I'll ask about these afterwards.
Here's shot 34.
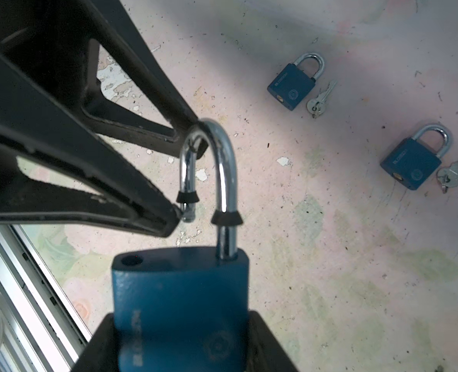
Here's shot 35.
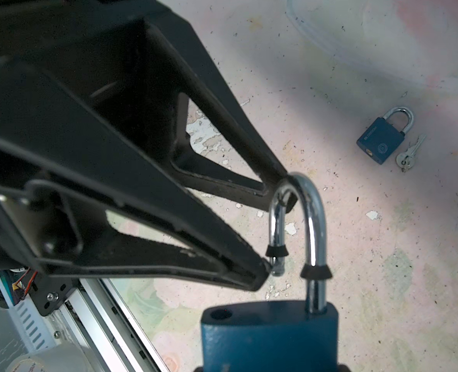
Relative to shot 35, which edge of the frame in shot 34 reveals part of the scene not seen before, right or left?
right
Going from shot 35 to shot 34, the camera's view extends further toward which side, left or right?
right
